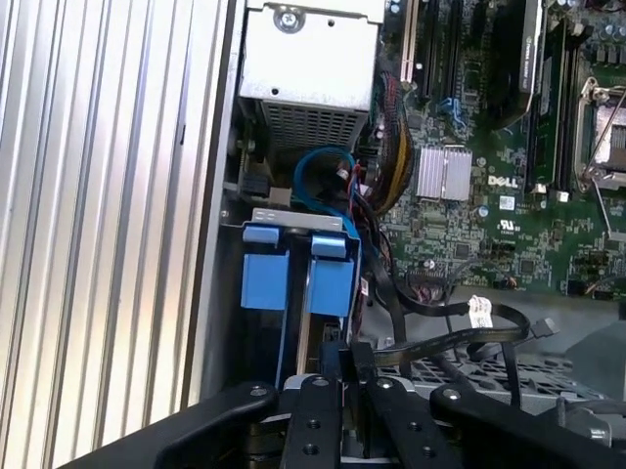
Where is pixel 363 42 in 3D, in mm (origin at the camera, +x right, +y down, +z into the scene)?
(24, -94, 183)

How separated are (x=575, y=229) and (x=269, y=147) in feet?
0.907

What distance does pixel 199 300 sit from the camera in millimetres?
174

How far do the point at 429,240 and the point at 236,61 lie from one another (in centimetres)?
21.7

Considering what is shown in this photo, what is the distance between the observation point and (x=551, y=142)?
304mm

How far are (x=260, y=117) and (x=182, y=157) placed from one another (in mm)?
166

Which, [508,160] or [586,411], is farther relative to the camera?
[508,160]

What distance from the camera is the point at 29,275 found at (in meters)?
0.337

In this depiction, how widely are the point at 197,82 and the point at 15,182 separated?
18.4 centimetres

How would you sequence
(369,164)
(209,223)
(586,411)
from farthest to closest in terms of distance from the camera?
(369,164) > (586,411) > (209,223)

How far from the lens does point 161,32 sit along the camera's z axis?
0.348 meters

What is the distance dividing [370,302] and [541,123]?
207 mm

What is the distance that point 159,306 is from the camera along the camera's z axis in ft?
1.119

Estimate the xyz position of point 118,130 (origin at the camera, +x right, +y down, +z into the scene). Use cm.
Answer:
(-17.4, -9.7, 34.2)

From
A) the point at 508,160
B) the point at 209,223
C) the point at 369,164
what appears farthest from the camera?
the point at 508,160

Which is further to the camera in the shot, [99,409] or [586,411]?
[99,409]

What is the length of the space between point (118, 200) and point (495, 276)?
0.334m

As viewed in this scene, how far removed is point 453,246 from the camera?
1.072 ft

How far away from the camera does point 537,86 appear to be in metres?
0.263

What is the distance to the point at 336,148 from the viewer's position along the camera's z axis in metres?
0.239

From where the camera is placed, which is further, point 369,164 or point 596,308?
point 596,308

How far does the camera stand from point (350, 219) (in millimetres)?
241

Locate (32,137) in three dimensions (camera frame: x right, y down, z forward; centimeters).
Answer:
(-25.0, -9.1, 34.0)
